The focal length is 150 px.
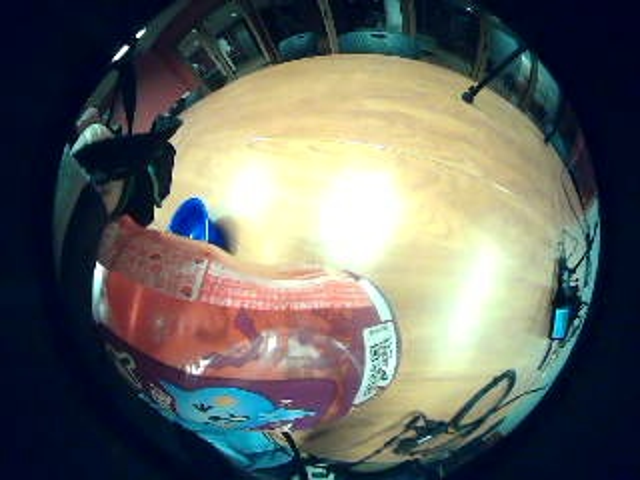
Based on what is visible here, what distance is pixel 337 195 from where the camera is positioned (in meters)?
0.21

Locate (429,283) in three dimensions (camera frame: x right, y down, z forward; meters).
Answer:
(0.123, 0.061, 0.151)

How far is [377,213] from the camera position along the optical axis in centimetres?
19.1

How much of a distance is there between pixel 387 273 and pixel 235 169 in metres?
0.33

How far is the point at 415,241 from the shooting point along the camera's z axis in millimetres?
168

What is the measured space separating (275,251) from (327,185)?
4.86 inches

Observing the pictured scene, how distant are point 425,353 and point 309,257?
0.643ft

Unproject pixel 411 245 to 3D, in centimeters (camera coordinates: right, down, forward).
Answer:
(10.5, 1.7, 16.9)

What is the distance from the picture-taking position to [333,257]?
188mm

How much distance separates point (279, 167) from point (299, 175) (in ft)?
0.15

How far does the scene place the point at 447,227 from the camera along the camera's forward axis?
0.16 metres

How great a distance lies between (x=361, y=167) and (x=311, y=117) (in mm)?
175

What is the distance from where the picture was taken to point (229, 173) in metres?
0.27

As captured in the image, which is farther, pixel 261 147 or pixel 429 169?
pixel 261 147

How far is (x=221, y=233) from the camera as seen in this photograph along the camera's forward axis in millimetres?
236

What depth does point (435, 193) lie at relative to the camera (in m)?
0.17

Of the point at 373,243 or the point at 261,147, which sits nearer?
the point at 373,243

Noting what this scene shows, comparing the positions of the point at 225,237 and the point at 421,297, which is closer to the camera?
the point at 421,297

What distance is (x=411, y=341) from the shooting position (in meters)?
0.14

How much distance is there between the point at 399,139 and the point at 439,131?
0.294ft

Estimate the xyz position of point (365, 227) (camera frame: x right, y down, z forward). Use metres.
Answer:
(0.051, -0.005, 0.190)
